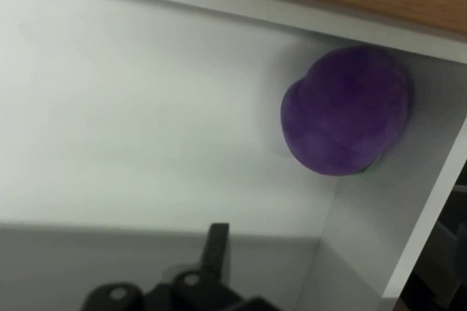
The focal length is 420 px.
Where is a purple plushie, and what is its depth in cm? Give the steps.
Position in the image: (345, 104)
Opposite edges: (297, 159), (395, 60)
Size in pixels = √((395 − 297)² + (159 − 60)²) = 139 px
Real size ≈ 7.9 cm
Distance from the camera = focal length × real size ÷ size in pixels = 420 × 7.9 ÷ 139 = 23.9 cm
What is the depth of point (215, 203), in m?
0.310
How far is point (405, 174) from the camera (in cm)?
25.4
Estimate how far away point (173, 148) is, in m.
0.282
